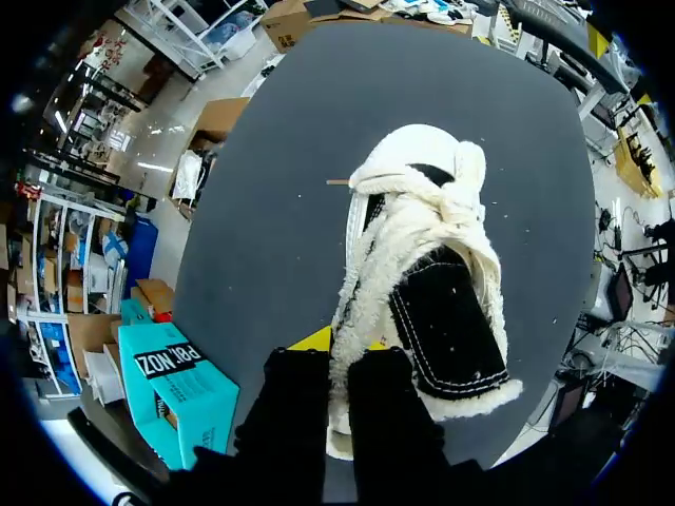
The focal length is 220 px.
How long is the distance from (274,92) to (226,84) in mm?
2174

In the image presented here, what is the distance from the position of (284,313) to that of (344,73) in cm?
42.3

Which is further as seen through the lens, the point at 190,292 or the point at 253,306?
the point at 190,292

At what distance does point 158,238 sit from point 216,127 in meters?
1.29

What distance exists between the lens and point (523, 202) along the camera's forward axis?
0.718ft

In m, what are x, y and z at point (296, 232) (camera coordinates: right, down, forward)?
(-0.059, -0.020, 0.301)

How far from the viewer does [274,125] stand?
1.120ft

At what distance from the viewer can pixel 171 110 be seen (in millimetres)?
1844

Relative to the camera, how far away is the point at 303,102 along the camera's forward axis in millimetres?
332

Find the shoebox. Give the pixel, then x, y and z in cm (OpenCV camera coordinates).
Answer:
(175,385), at (-24.6, 20.7, 21.6)

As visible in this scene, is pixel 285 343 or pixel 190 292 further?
pixel 190 292

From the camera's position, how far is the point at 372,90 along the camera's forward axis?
0.30 m

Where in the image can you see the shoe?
(432, 285)

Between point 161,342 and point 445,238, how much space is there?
0.46 m

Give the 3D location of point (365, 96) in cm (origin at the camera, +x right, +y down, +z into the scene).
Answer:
(4.1, -24.5, 30.0)

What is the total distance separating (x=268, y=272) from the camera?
0.31 meters

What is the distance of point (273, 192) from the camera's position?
12.61 inches

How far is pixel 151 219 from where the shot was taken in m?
1.67

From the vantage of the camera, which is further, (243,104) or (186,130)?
(186,130)
